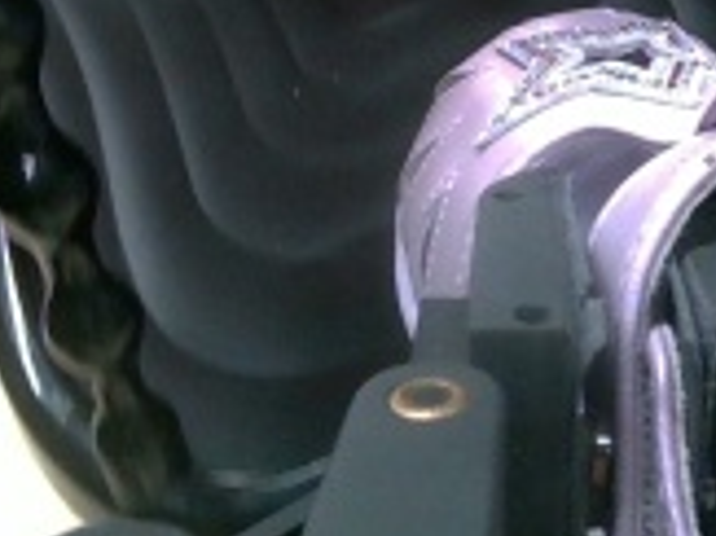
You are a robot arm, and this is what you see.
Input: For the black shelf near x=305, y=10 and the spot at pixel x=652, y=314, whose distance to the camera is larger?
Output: black shelf near x=305, y=10
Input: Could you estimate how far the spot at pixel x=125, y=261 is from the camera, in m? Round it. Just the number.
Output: 0.23
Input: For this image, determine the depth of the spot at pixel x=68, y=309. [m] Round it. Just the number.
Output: 0.17
